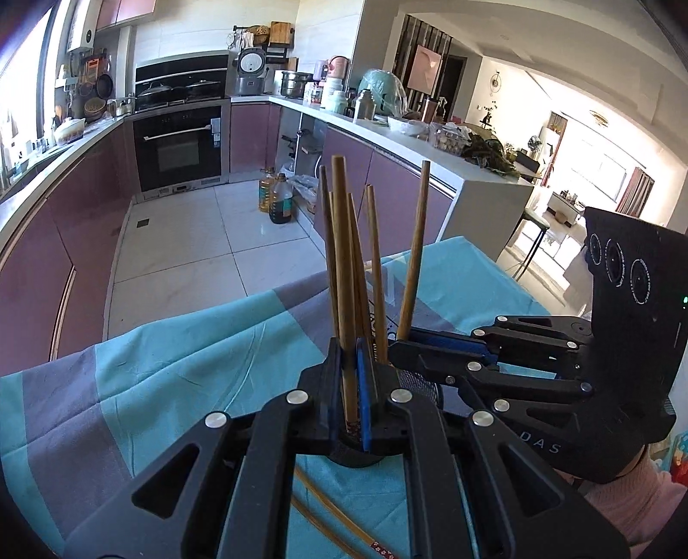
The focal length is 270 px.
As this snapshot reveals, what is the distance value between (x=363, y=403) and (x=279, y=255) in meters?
1.51

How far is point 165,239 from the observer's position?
1.44 metres

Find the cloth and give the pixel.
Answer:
[172, 357]

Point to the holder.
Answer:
(419, 383)

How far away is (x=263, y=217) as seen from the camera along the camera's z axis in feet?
5.87

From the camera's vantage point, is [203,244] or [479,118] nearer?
[203,244]

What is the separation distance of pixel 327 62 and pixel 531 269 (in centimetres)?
289.2

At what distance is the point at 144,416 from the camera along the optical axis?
0.595 feet

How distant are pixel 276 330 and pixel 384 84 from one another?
158.3 cm

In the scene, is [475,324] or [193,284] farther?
[193,284]

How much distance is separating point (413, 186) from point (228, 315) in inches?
27.58

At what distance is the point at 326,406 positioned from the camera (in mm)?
80

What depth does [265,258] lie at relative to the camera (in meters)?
1.49

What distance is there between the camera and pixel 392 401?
0.256 feet

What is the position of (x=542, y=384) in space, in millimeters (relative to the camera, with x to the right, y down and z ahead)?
(94, 51, 94)

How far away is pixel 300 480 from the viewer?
0.608ft

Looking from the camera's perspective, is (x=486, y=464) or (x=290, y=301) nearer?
(x=486, y=464)

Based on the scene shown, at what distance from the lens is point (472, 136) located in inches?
33.97

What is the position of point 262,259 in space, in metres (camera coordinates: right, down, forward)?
(-0.486, -0.107, 1.478)
